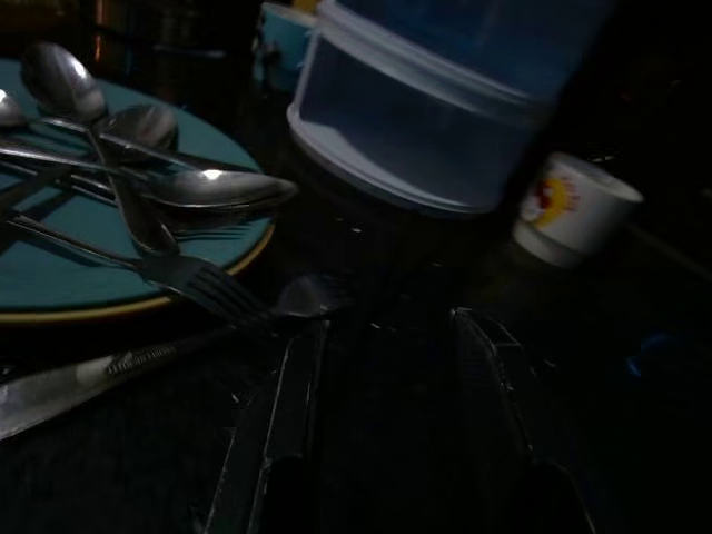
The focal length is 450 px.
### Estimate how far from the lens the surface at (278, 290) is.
Its depth is about 23.8cm.

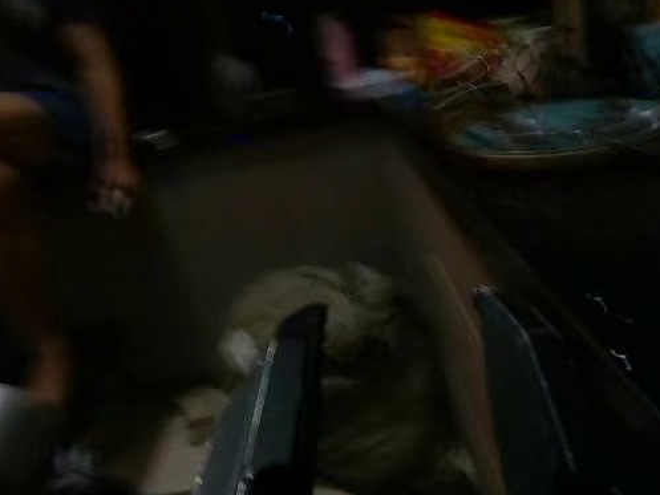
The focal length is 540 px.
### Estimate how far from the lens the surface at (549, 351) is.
Its depth is about 8.2cm.

